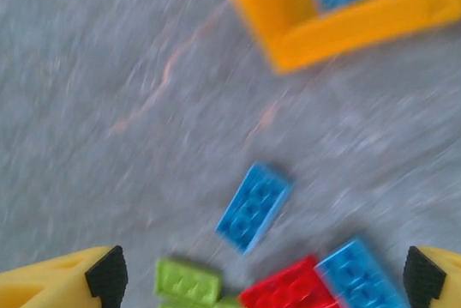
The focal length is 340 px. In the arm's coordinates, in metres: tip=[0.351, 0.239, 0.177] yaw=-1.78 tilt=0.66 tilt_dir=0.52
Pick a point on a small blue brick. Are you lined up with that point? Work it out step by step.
Small blue brick: pixel (264, 190)
Spot straight below the gripper: (369, 188)
Error right in the image ≈ -0.071 m
Error up in the image ≈ -0.003 m
Image right, in the arm's axes = (cos(yaw), sin(yaw)) = (cos(-1.78), sin(-1.78)) = (-0.208, -0.978)
Image up, in the arm's axes = (-sin(yaw), cos(yaw)) = (0.978, -0.208)
Move = error right × image right + error up × image up = -0.071 × (-0.208, -0.978) + (-0.003) × (0.978, -0.208) = (0.012, 0.070) m
Goal = tip + move = (0.351, 0.239) + (0.012, 0.070) = (0.363, 0.309) m
Length of the move = √(0.012² + 0.070²) = 0.071 m
Lined up (within 0.02 m)? 0.071 ≥ 0.02, so no
